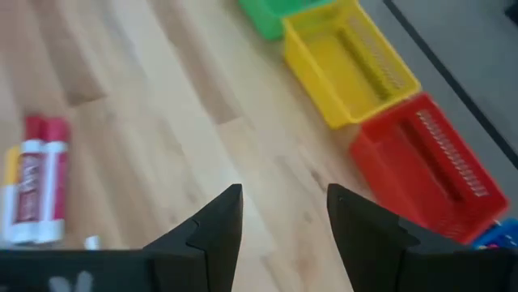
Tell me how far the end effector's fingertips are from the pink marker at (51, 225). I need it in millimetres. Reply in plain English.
The pink marker at (51, 225) is located 234 millimetres from the end effector's fingertips.
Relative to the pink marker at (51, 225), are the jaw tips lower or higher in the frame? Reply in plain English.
In the frame, the jaw tips appear higher than the pink marker at (51, 225).
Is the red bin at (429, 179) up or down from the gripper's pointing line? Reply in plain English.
For pointing at the red bin at (429, 179), the required vertical shift in the tool frame is down.
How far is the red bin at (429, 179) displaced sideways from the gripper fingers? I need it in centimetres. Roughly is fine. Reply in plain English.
Seen from the wrist camera, the red bin at (429, 179) is offset from the fingertips by 21 centimetres right.
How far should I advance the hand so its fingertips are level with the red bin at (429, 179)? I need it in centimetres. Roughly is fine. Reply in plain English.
The forward distance from the fingertips along the gripper's axis to the red bin at (429, 179) is 20 centimetres.
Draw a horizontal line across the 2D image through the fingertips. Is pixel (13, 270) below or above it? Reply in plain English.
In the 2D image, pixel (13, 270) is below the fingertips.
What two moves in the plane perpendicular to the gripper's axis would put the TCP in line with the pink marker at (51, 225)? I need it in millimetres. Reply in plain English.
Aligning the claw with the pink marker at (51, 225) in the tool frame takes 195 millimetres left and 90 millimetres down.
